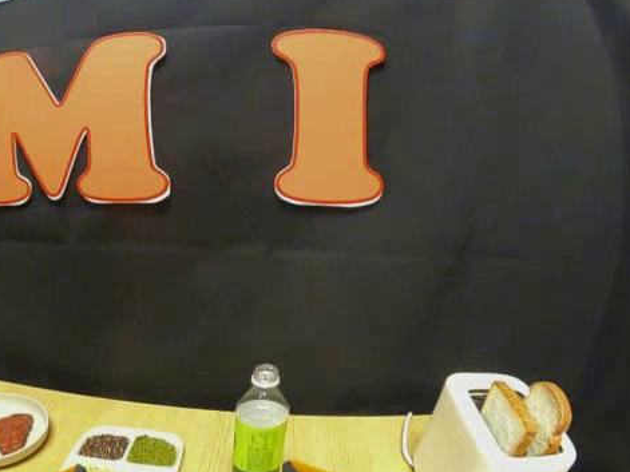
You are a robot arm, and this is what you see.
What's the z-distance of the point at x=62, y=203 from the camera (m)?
Estimated at 0.585 m.

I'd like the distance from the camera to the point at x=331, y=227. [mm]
It's roughly 640 mm from the lens.

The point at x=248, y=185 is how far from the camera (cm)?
It's about 61.4 cm away.

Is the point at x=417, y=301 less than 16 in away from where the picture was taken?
no

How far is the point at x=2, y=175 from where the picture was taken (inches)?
About 22.1 in from the camera.

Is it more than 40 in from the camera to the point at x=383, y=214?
no

